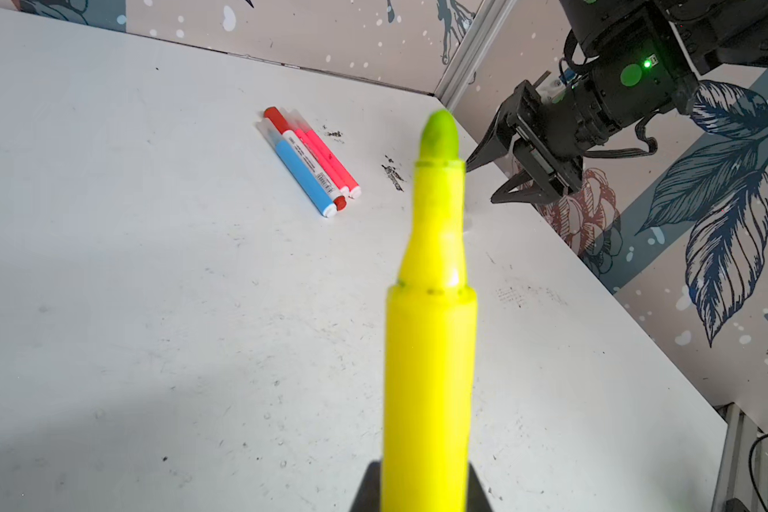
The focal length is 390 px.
[request] In which direction and by how much should the end effector translate sideways to align with the pink pen at (294, 114)? No need to be exact.
[reply] Left by 14 centimeters
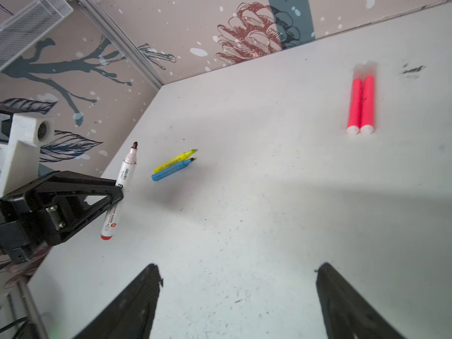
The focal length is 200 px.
[request] In which direction and by how much should the end effector translate sideways to align with the white pen at (129, 163)? No need to be exact.
[reply] Left by 14 centimeters
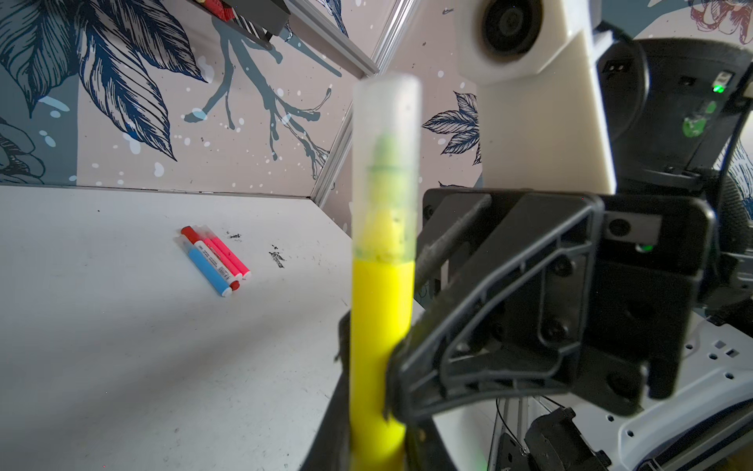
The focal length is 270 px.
[request] In which direction and by how much should the end effector translate sideways to align with the blue pen? No need to be exact.
[reply] Left by 24 centimeters
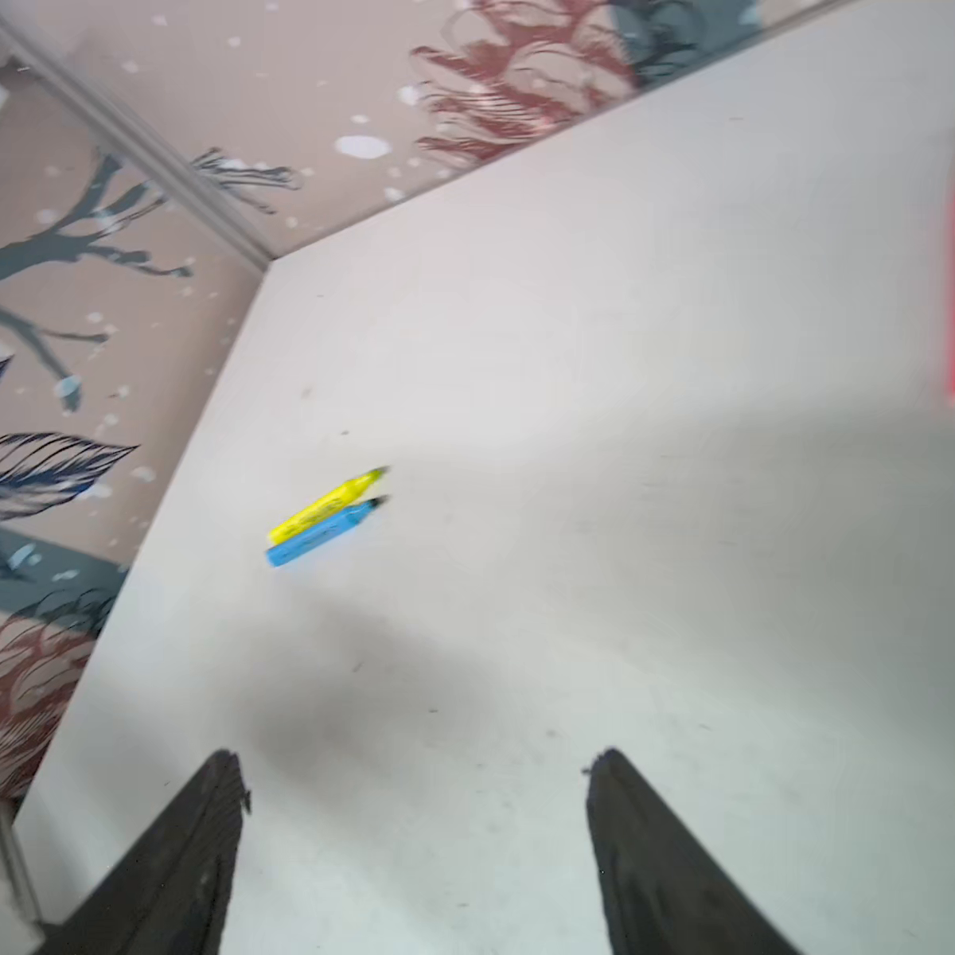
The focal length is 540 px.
[request] In which direction and by how much should the end effector translate sideways to align with the blue pen? No need to be exact.
[reply] Left by 4 centimeters
